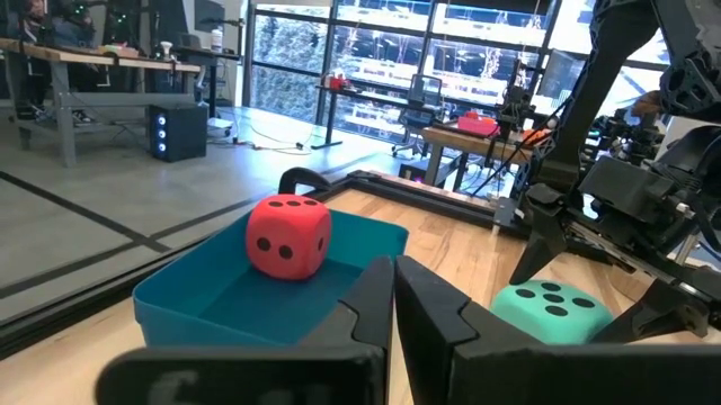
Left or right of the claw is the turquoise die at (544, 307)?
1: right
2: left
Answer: 1
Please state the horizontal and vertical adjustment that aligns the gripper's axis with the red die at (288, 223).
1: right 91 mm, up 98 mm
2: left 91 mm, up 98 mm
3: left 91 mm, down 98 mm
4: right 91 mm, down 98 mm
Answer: 3
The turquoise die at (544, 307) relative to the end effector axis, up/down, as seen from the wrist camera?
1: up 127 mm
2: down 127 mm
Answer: 2
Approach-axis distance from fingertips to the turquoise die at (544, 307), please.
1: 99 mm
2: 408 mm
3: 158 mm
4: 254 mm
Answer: 3
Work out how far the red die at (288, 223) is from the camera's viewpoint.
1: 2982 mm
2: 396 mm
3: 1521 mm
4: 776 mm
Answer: 2
